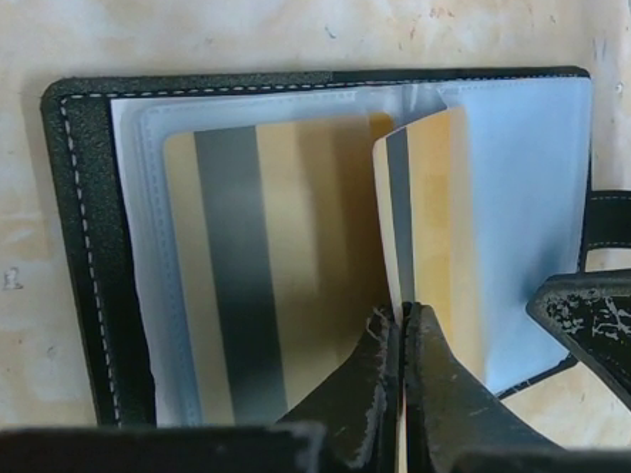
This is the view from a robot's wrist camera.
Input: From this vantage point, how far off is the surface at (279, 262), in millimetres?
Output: Its depth is about 146 mm.
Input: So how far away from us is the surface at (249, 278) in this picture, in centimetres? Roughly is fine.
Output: Around 14 cm.
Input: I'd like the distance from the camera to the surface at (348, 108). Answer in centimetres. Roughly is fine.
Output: Close to 15 cm.
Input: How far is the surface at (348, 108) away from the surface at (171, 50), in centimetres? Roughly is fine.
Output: I get 4 cm.
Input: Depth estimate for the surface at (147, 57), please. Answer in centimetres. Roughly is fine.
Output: Close to 13 cm.
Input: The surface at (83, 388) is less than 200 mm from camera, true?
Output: yep
